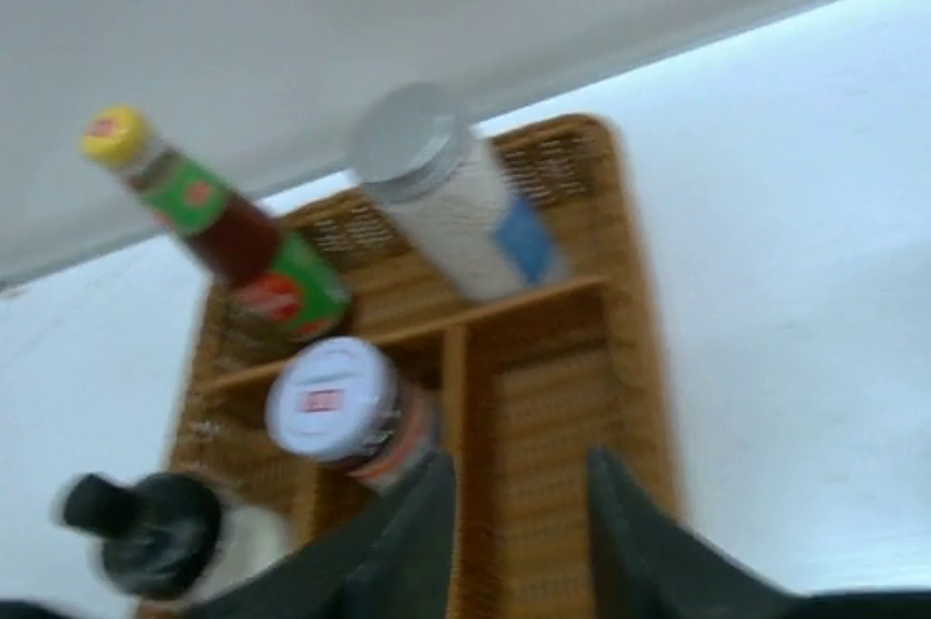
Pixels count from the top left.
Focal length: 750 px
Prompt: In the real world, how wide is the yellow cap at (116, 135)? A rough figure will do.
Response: Close to 3 cm.

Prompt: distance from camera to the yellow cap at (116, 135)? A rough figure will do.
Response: About 36 cm from the camera.

